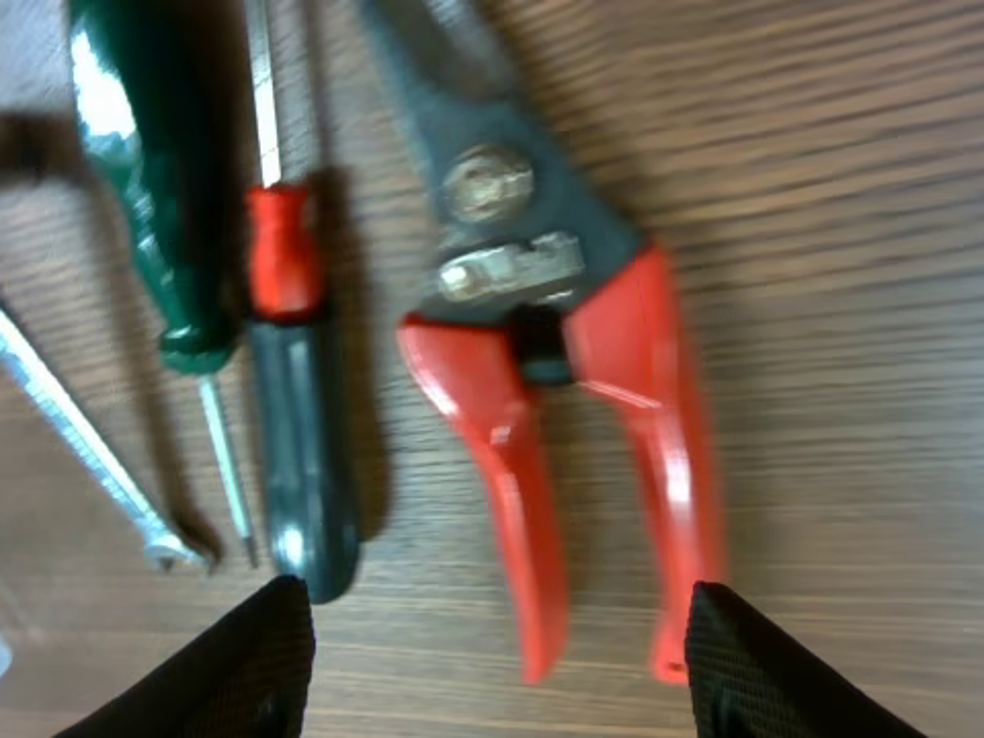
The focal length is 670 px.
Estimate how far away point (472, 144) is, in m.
0.11
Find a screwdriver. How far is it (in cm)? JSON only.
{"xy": [310, 503], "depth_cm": 14.5}
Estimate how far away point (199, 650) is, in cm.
7.0
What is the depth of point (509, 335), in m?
0.12
